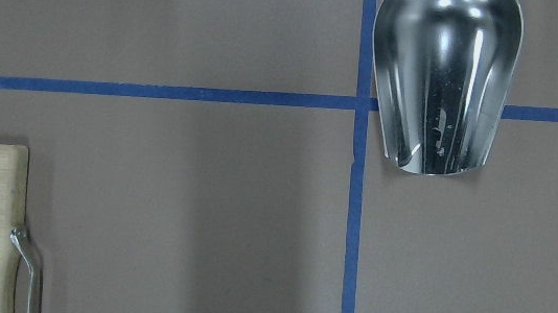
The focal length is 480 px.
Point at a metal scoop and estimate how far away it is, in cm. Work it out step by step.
Location: (447, 75)
Endpoints: (374, 31), (522, 31)
Apparent size = 522 - 374 = 148 px
True size ≈ 9.9 cm
Distance from the camera = focal length × true size / apparent size = 480 × 9.9 / 148 = 32.1 cm
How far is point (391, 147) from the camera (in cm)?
34.5
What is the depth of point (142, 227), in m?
0.377
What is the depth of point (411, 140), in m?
0.339
